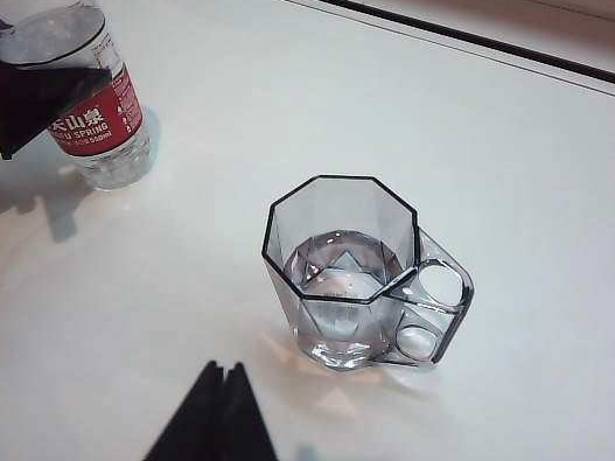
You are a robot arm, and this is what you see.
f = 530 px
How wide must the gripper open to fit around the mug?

12.9 cm

